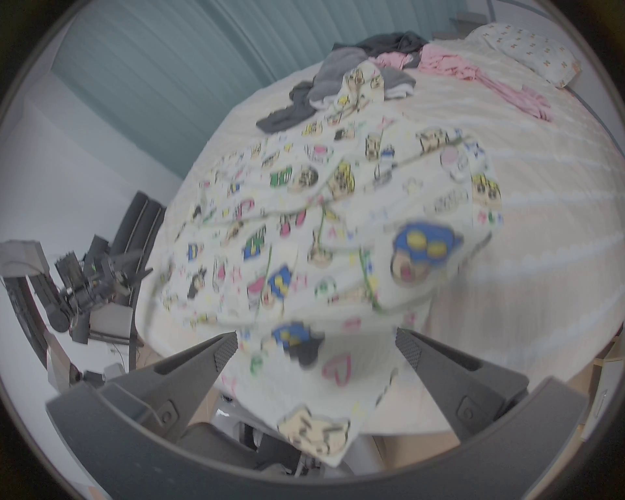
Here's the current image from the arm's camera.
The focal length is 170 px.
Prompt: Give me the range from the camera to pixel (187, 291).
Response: 25.7cm

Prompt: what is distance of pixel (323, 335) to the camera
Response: 15.7cm

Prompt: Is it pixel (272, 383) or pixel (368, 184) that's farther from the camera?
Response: pixel (368, 184)

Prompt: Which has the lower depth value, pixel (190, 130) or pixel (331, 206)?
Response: pixel (331, 206)

